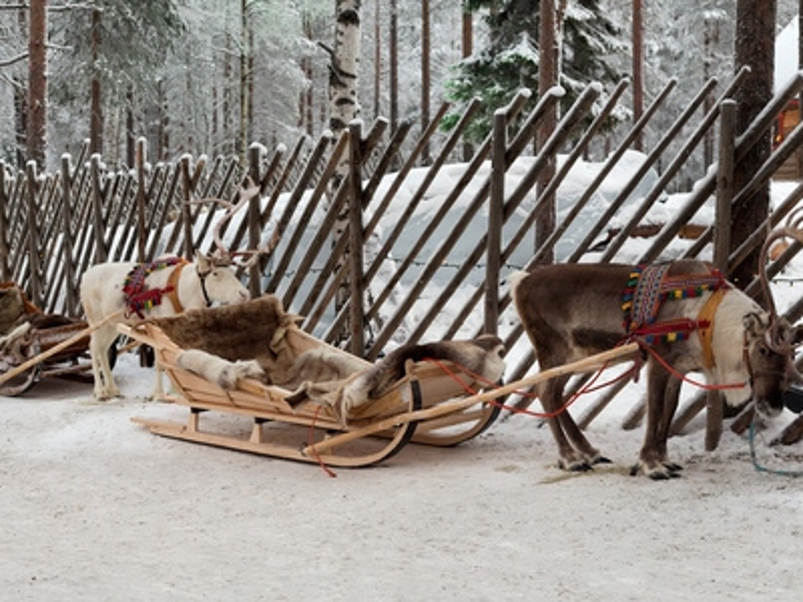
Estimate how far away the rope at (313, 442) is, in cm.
437.9
